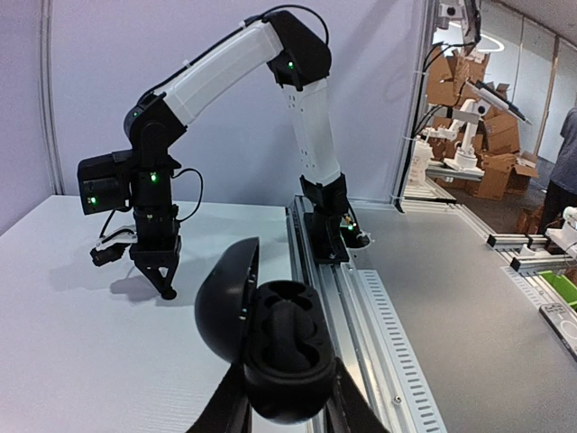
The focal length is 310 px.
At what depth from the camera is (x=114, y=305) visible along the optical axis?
416 millimetres

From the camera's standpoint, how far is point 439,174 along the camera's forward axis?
3.982 ft

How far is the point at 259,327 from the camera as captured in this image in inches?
3.15

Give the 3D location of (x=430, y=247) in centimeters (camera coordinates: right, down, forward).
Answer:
(33.7, 8.4, 65.8)

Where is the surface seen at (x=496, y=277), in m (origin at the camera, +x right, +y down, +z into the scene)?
(0.467, 0.146, 0.559)

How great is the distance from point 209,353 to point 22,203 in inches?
27.52

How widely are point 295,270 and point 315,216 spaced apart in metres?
0.127

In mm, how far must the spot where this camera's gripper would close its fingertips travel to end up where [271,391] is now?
32

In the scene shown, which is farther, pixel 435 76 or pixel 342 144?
pixel 435 76

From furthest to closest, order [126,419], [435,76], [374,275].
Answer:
[435,76] → [374,275] → [126,419]

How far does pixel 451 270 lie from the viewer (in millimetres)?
580

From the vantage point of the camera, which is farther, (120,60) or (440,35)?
(440,35)

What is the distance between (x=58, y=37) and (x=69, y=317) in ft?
2.466

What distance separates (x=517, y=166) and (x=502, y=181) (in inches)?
19.10

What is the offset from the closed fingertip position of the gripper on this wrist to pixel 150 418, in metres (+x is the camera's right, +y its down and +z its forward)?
(-0.153, 0.179, 0.174)

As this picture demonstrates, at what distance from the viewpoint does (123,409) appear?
0.267 m

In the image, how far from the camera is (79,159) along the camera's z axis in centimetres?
75.9

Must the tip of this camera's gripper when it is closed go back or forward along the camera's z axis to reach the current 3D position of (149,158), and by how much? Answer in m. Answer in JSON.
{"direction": "forward", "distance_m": 0.246}

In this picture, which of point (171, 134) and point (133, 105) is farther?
point (133, 105)

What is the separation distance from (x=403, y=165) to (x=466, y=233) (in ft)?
0.861

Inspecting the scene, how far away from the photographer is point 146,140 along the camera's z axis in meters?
0.327

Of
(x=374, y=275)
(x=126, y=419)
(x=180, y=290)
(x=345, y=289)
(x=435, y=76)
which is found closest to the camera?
(x=126, y=419)

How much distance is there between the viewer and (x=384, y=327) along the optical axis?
0.430 metres

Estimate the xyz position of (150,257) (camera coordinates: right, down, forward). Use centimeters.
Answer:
(-18.5, 6.3, 38.5)

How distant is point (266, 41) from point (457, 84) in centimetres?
361.4

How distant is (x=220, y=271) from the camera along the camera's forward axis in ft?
0.305

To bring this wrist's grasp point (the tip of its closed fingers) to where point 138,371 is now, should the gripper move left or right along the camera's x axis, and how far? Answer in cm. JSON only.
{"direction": "left", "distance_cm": 18.7}
